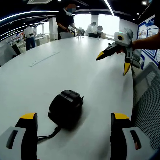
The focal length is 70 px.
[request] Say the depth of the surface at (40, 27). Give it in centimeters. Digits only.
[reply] 404.2
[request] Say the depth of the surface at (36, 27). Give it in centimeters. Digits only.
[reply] 385.5
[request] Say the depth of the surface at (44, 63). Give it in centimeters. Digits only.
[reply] 40.6
